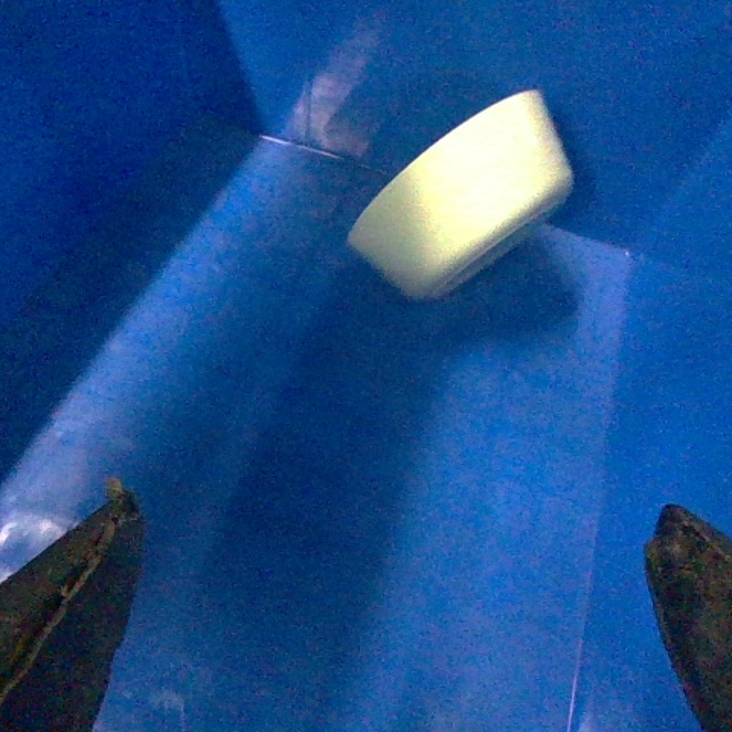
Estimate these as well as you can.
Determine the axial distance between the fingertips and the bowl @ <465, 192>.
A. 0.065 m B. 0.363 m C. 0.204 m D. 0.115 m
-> C.
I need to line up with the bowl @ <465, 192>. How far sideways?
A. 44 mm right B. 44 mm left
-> A.
